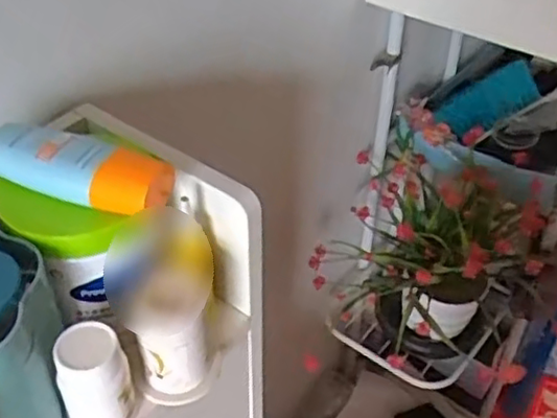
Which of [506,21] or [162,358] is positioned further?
[506,21]

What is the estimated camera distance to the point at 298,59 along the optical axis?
817 millimetres

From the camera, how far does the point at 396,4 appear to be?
0.690 meters

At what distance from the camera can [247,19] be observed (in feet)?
2.643

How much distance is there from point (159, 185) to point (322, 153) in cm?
53.7

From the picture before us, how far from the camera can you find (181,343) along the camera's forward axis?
37.0cm

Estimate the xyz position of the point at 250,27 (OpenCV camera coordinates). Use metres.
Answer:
(-0.033, -0.214, 0.813)

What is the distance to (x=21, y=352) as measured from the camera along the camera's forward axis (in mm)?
332

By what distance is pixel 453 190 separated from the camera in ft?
2.946

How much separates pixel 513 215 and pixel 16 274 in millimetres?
667

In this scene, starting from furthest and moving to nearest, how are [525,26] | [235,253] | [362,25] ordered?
[362,25] → [525,26] → [235,253]

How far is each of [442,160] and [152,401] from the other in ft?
1.876

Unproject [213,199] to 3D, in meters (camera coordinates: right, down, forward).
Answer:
(-0.037, -0.006, 0.398)

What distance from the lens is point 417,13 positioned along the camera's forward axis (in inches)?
26.76

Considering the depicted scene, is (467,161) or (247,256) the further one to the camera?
(467,161)

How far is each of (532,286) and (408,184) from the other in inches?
8.51

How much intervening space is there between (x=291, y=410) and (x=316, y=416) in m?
0.043

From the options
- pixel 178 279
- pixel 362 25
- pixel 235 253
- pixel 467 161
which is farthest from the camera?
pixel 467 161

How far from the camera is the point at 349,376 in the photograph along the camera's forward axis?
1.126 metres

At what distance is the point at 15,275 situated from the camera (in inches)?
13.03

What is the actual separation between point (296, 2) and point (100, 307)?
479 millimetres

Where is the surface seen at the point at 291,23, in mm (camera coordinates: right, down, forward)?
(14, -211, 785)

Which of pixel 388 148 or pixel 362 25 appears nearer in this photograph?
pixel 362 25
